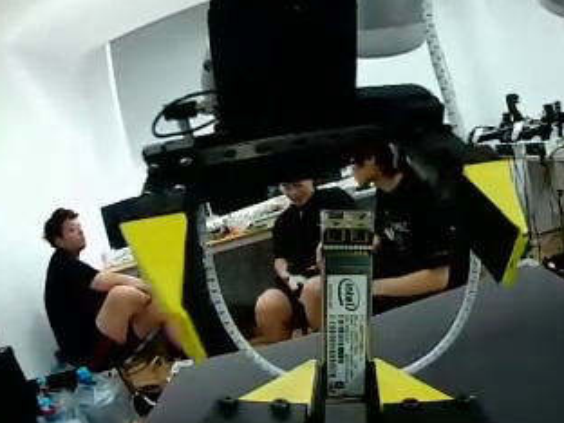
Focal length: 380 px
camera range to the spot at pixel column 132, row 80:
2.94 m
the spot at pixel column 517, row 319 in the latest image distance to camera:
0.44 m
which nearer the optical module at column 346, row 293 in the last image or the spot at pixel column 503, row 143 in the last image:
The optical module at column 346, row 293 in the last image
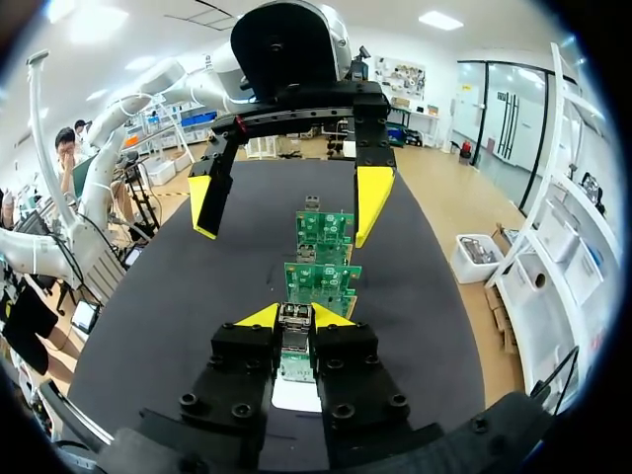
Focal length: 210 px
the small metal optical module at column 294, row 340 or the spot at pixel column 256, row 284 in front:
The small metal optical module at column 294, row 340
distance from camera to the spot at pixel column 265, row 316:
0.09 m
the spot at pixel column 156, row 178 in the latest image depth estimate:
2.44 m
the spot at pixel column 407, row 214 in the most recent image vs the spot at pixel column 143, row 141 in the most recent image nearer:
The spot at pixel column 407, row 214 in the most recent image
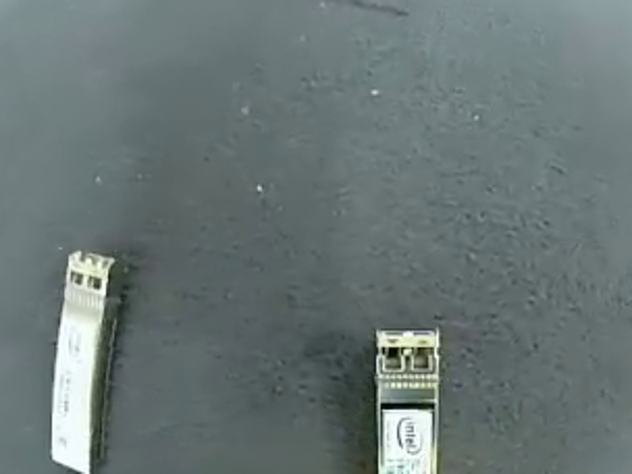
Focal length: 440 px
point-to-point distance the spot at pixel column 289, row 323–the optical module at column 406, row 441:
0.04 m
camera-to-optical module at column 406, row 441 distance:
0.09 m
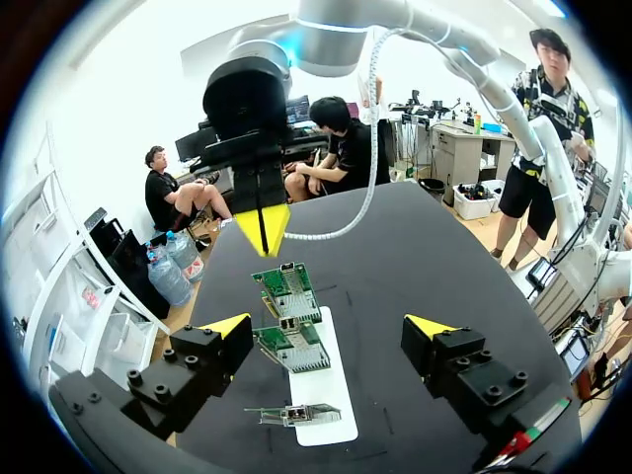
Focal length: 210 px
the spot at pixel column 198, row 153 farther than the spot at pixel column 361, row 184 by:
1.04 m
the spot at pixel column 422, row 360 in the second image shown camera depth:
0.21 m
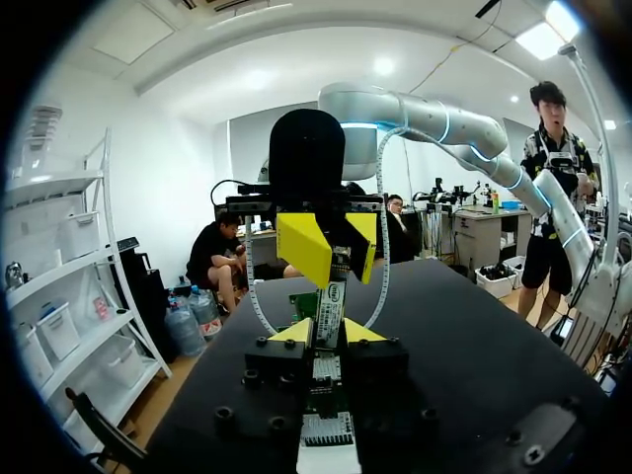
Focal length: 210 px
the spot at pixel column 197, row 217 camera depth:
2.45 m
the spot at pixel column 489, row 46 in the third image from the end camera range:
0.12 m
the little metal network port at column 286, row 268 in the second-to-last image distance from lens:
0.23 m
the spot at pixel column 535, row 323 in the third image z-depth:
0.10 m
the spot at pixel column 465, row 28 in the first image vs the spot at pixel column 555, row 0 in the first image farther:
The spot at pixel column 465, row 28 in the first image
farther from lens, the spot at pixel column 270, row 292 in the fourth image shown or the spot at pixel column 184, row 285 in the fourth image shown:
The spot at pixel column 184, row 285 in the fourth image shown
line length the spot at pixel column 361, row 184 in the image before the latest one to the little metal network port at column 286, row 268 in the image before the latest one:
1.10 m
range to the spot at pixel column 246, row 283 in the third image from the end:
0.11 m
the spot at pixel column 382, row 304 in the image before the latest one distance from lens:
0.34 m
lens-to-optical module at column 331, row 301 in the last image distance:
0.11 m
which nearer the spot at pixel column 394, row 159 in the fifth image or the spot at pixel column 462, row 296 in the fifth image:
The spot at pixel column 462, row 296 in the fifth image
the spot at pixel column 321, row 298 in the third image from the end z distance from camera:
0.11 m
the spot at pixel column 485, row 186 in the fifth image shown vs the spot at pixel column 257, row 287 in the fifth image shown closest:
The spot at pixel column 257, row 287 in the fifth image shown
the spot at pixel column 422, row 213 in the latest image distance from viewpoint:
2.51 m
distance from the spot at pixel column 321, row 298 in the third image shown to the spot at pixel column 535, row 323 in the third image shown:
0.06 m
